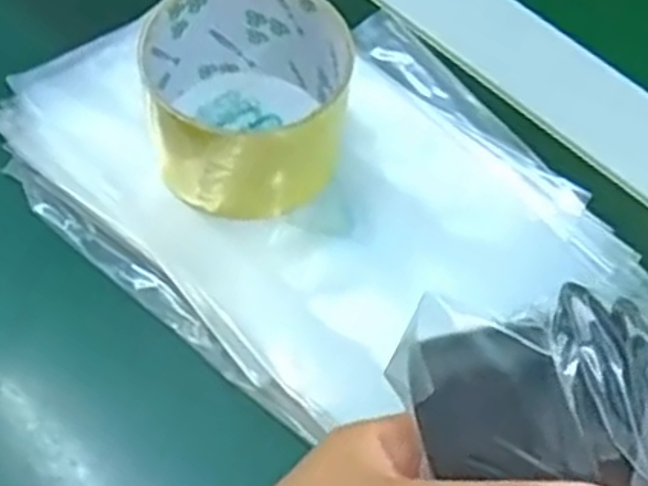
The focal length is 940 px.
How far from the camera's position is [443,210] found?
39.2 centimetres

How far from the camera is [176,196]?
0.384 m

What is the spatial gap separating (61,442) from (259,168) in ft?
1.588

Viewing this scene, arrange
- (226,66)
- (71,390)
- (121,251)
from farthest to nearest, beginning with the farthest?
(71,390)
(226,66)
(121,251)

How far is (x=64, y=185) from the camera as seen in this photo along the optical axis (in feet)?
1.273

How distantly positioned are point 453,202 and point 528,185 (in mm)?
33

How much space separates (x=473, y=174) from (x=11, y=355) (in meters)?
0.489

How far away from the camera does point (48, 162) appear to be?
39.0 cm

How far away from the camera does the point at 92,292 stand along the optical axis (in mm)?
744

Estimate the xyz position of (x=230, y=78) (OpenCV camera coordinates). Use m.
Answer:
(-0.042, -0.073, 0.421)

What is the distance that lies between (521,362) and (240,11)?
221mm

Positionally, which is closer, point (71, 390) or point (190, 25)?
point (190, 25)

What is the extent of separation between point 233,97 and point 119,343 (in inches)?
15.74

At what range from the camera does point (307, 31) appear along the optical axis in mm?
394

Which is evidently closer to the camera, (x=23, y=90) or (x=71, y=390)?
(x=23, y=90)

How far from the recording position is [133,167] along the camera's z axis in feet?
1.295

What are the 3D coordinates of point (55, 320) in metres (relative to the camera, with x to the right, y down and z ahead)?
(-0.217, 0.062, 0.751)

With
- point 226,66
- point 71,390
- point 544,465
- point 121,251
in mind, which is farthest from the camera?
point 71,390

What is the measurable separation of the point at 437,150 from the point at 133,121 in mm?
131

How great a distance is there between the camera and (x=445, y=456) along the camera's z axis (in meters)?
0.235

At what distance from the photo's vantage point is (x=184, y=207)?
384 mm

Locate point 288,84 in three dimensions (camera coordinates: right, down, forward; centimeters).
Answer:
(-1.6, -7.1, 42.3)
